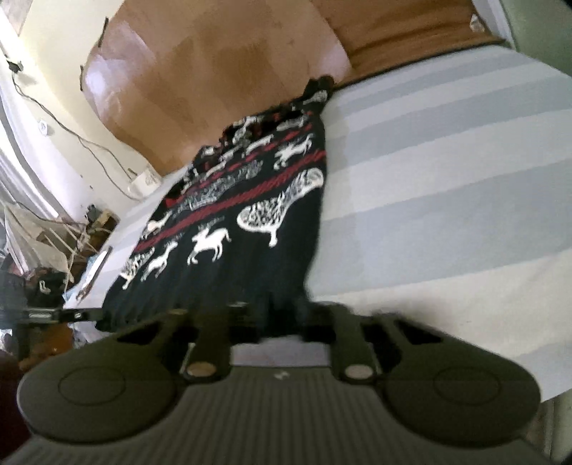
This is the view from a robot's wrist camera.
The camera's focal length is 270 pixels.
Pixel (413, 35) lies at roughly 35.7 cm from the camera.
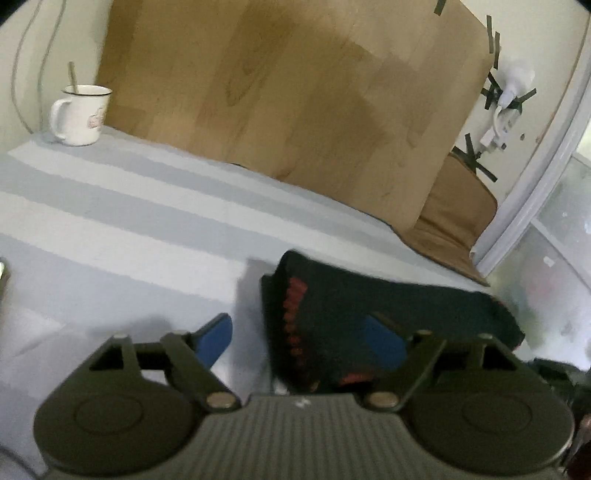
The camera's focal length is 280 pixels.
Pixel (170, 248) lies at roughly 24.7 cm from the camera.
